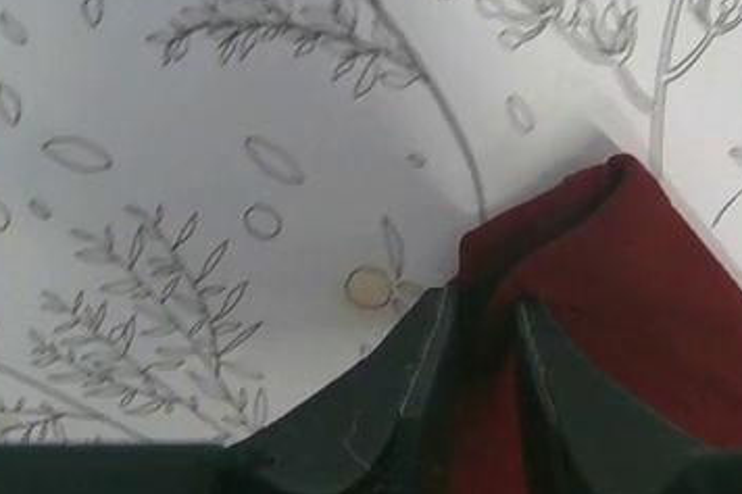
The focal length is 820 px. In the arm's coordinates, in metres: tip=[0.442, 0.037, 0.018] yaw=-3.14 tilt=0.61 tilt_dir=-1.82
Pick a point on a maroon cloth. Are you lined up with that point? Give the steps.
Maroon cloth: at (599, 247)
Where the gripper would land, going straight down: (480, 310)
Error right in the image ≈ 0.021 m
Error up in the image ≈ 0.012 m
Image right, in the arm's axes = (cos(yaw), sin(yaw)) = (cos(-3.14), sin(-3.14)) = (-1.000, -0.002)
Image up, in the arm's axes = (-sin(yaw), cos(yaw)) = (0.002, -1.000)
Move = error right × image right + error up × image up = 0.021 × (-1.000, -0.002) + 0.012 × (0.002, -1.000) = (-0.021, -0.012) m
Target = tip + move = (0.442, 0.037) + (-0.021, -0.012) = (0.421, 0.025) m
Length of the move = √((-0.021)² + (-0.012)²) = 0.024 m
Lined up (within 0.02 m)? 0.024 ≥ 0.02, so no
